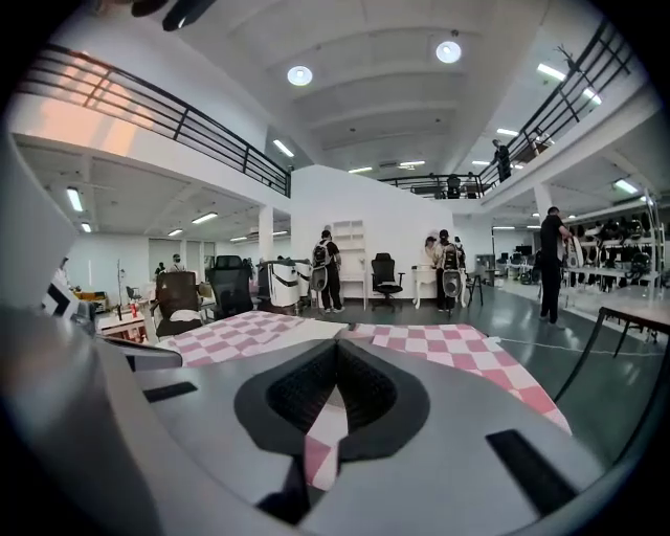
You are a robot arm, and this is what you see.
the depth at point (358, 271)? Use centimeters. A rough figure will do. Roughly 354 cm.
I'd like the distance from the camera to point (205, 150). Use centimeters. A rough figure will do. Roughly 210 cm.
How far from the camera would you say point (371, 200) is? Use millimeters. Roughly 3480 mm.
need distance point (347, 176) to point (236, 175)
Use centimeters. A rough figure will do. Roughly 252 cm.
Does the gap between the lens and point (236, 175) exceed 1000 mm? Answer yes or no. Yes.
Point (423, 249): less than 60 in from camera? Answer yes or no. No.
